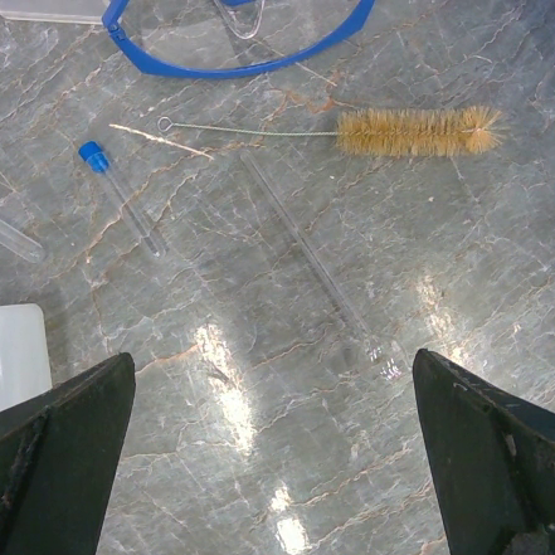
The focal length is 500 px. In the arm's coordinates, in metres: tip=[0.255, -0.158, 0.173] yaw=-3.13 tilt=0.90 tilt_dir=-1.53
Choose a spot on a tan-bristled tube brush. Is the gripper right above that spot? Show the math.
Tan-bristled tube brush: pixel (381, 132)
Going straight down, the gripper lands at: (285, 339)
Error right in the image ≈ 0.058 m
Error up in the image ≈ 0.122 m
Image right, in the arm's axes = (cos(yaw), sin(yaw)) = (cos(-3.13), sin(-3.13)) = (-1.000, -0.012)
Image up, in the arm's axes = (-sin(yaw), cos(yaw)) = (0.012, -1.000)
Move = error right × image right + error up × image up = 0.058 × (-1.000, -0.012) + 0.122 × (0.012, -1.000) = (-0.057, -0.123) m
New position = tip + move = (0.255, -0.158) + (-0.057, -0.123) = (0.198, -0.281) m
Distance to move = √((-0.057)² + (-0.123)²) = 0.136 m
Lined up (within 0.02 m)? 0.136 ≥ 0.02, so no
